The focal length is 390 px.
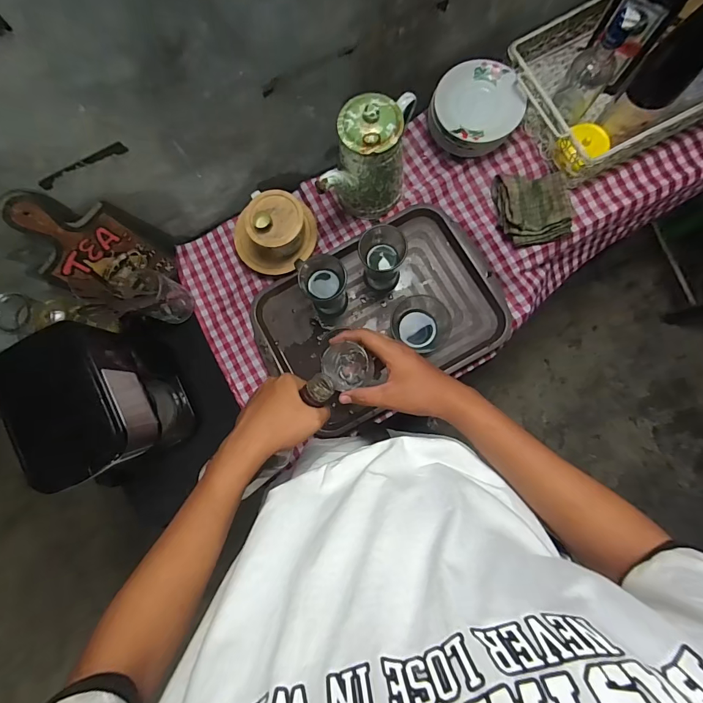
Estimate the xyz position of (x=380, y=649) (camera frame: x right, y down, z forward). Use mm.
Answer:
(14, 154, 209)

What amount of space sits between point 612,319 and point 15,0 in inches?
66.70

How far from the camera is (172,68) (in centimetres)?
43.6

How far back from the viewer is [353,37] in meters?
0.522

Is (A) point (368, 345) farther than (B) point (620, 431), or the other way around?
(B) point (620, 431)

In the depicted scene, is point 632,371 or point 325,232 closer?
point 325,232

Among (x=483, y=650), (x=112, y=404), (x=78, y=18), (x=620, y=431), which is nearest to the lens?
(x=483, y=650)

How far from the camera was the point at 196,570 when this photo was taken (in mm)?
350

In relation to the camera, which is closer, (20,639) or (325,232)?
(325,232)

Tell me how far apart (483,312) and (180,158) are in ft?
1.875

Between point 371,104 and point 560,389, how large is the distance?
4.033ft

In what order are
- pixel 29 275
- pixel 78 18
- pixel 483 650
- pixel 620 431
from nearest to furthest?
1. pixel 483 650
2. pixel 78 18
3. pixel 29 275
4. pixel 620 431

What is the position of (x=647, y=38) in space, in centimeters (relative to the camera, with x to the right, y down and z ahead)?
(45.1, -48.0, 59.8)

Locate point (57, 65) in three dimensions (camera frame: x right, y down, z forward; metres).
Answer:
(-0.309, -0.301, 0.375)

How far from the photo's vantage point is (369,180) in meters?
0.628

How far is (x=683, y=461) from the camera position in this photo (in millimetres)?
1396

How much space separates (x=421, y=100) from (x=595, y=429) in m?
1.259

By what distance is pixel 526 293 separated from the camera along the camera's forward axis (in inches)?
28.18

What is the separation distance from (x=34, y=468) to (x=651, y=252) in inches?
69.51

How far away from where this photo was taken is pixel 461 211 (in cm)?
73.0

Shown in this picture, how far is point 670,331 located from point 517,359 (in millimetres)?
519

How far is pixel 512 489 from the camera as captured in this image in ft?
1.349

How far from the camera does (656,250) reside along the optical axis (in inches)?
53.83
